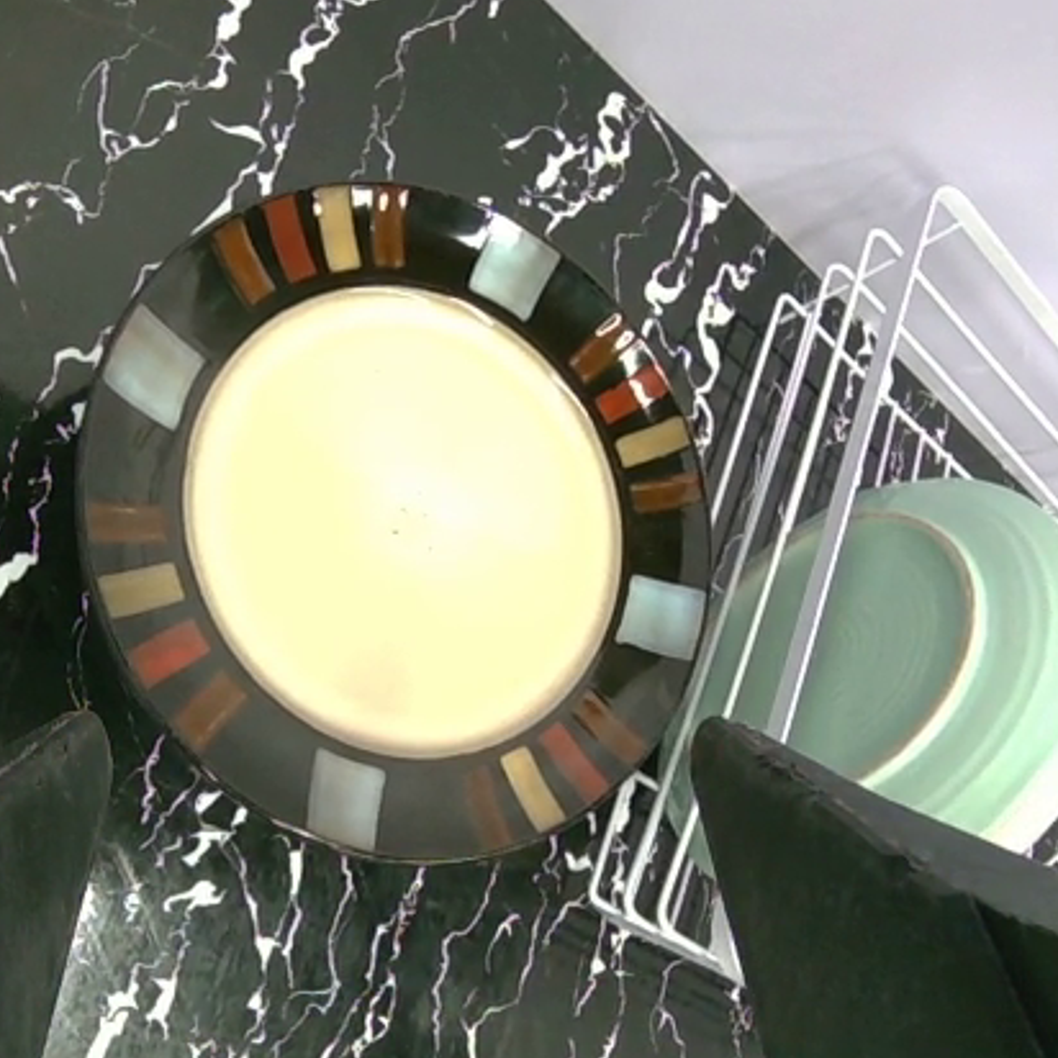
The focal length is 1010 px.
Is the dark plate at column 481, row 802 thinner than 100 millimeters in width? Answer: No.
Relative to where the pale green plate at column 966, row 671 is, is the rack at column 938, row 324 closer to the lens or farther from it? Answer: Farther.
In the wrist camera's frame, what's the left/right, up/down and forward/back translation from the rack at column 938, row 324 to the dark plate at column 481, row 802? (Unit: millimetres) No need to be exact. Answer: Left 301 millimeters / down 236 millimeters / back 293 millimeters.
Toward the pale green plate at column 966, row 671: must the dark plate at column 481, row 802 shift left or right in the frame? Answer: Right.
To get to the rack at column 938, row 324, what vertical direction in the photo does the pale green plate at column 966, row 671 need to move in? Answer: Up.
